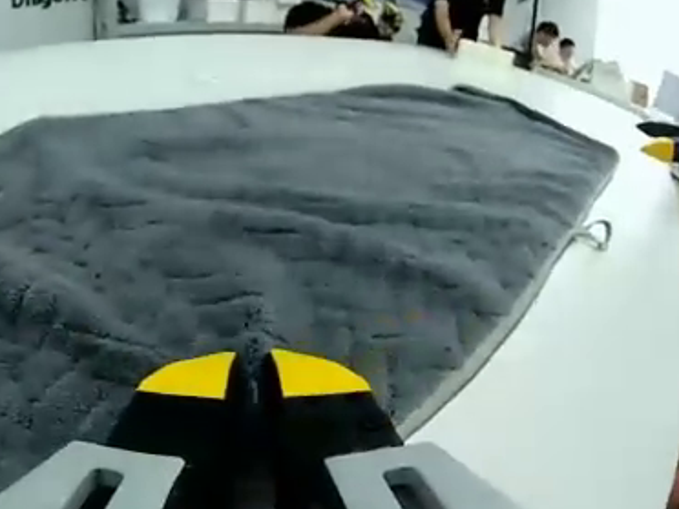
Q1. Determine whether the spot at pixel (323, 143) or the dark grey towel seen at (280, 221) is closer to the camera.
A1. the dark grey towel seen at (280, 221)

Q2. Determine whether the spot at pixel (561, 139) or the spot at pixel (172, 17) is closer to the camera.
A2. the spot at pixel (561, 139)

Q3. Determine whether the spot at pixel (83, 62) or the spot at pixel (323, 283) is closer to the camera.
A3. the spot at pixel (323, 283)

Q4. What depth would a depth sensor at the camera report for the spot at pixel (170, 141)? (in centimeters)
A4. about 24.9 cm

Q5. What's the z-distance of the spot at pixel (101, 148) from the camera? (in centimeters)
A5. about 21.9 cm

